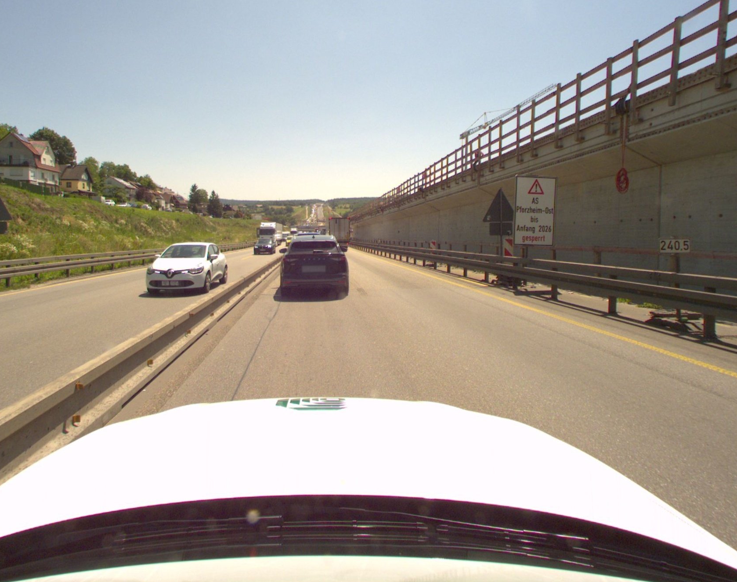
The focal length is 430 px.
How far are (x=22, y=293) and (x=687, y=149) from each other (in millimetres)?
18201

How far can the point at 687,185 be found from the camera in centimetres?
1172

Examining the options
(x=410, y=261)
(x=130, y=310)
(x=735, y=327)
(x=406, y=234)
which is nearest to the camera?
(x=735, y=327)

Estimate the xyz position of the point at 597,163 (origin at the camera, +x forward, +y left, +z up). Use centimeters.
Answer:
(1396, -692, 393)

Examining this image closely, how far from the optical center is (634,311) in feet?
30.3

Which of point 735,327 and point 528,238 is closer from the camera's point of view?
point 735,327

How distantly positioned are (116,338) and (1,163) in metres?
91.6

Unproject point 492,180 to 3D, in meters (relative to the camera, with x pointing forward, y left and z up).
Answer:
(20.45, -5.61, 5.13)

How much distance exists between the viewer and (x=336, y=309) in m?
9.20

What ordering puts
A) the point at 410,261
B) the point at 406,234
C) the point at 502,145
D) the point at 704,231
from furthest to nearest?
the point at 406,234 → the point at 410,261 → the point at 502,145 → the point at 704,231

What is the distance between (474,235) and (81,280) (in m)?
20.2

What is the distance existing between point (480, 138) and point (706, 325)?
1575 cm

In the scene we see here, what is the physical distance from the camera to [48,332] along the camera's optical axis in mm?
6501

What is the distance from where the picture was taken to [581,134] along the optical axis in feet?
45.5

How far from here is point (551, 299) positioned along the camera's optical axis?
35.6 ft

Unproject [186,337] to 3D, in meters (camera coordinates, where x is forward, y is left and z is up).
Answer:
(5.94, 2.64, -0.66)

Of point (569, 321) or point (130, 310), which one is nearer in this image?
point (569, 321)

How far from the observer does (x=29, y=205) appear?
26.8 meters

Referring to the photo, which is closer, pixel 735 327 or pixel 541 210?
pixel 735 327

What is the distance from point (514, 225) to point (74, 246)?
21.4 metres

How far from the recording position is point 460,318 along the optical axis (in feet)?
27.4

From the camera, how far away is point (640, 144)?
11.8 meters

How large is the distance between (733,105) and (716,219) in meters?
2.80
